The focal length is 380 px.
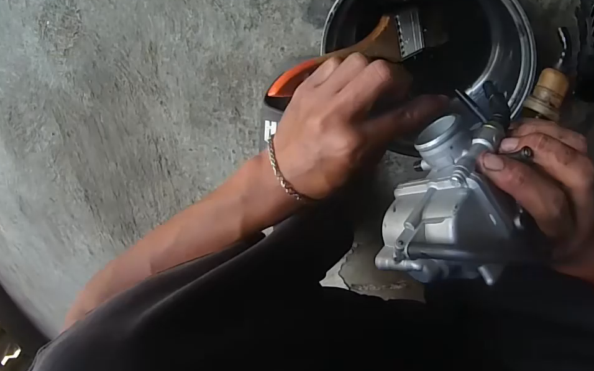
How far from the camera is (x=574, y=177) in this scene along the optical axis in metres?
0.15

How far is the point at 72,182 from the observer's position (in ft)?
2.17

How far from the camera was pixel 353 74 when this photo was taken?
0.756 ft

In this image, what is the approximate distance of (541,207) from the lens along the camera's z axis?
16.1cm

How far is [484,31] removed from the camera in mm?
331

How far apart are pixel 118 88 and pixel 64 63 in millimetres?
122

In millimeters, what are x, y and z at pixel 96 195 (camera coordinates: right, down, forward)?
(-385, 23, 661)

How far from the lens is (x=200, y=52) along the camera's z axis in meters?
0.44

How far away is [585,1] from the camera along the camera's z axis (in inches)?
9.09

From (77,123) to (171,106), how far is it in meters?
0.21

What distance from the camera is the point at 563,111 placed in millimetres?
351

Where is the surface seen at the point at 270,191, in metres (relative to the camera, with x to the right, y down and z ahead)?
(-0.020, 0.004, 0.290)

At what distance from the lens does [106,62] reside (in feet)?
1.59

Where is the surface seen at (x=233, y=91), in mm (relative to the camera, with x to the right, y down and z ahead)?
(-80, -114, 460)
